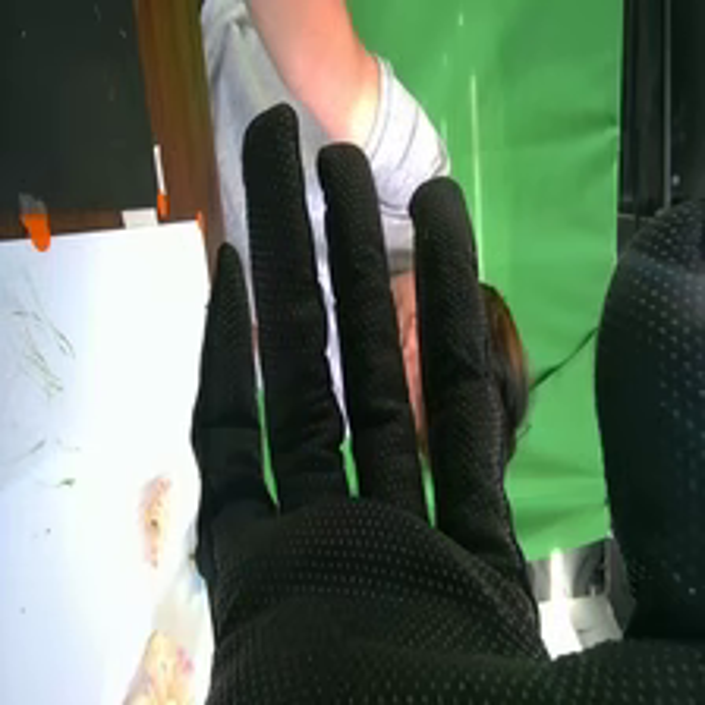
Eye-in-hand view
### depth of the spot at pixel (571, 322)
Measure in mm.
Maybe 1313 mm.

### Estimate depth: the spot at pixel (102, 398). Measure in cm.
It's about 24.2 cm away.

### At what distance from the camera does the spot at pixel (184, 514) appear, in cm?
Roughly 31.6 cm.

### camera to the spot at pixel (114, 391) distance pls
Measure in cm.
About 25.3 cm from the camera.

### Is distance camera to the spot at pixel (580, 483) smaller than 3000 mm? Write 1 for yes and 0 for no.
1

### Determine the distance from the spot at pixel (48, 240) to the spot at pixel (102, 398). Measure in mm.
Close to 64 mm.

